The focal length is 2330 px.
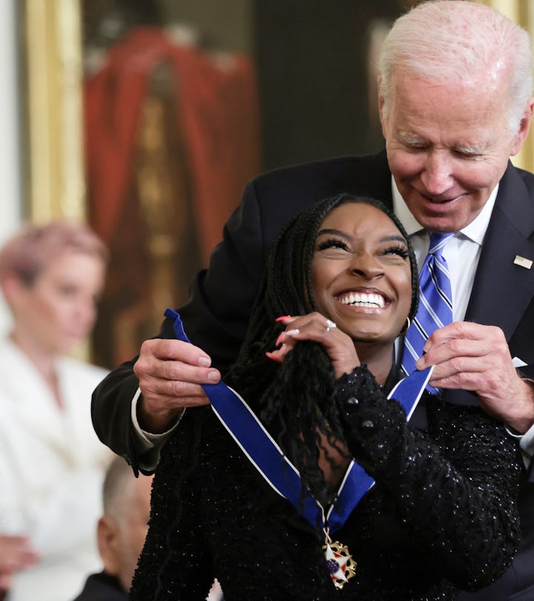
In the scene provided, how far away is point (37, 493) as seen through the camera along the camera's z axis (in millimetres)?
11766

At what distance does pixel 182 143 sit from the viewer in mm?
13086

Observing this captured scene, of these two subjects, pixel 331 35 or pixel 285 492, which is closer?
pixel 285 492

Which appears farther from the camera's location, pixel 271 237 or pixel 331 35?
pixel 331 35

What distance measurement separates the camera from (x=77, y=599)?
7.32 meters

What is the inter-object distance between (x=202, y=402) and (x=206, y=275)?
145 cm

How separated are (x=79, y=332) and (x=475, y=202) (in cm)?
789

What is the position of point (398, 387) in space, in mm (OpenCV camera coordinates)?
(242, 160, 4293)

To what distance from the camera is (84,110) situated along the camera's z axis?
1328cm

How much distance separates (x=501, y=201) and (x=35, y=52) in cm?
778

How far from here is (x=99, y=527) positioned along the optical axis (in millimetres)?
7934

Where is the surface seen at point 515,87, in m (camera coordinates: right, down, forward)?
(0.57, -0.49, 5.32)

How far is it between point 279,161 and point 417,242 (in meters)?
7.38

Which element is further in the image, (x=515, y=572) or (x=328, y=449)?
(x=515, y=572)

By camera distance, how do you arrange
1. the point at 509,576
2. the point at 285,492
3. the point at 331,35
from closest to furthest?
the point at 285,492 → the point at 509,576 → the point at 331,35

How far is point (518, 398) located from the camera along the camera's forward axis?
459 centimetres

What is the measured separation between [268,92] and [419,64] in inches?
308

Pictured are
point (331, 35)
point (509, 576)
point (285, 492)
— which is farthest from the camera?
point (331, 35)

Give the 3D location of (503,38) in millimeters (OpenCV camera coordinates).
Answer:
(542, -600, 5340)

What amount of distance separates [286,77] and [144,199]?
108 cm

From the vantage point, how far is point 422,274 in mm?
5277

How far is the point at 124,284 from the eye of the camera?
13.0 meters

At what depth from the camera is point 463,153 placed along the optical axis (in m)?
5.06
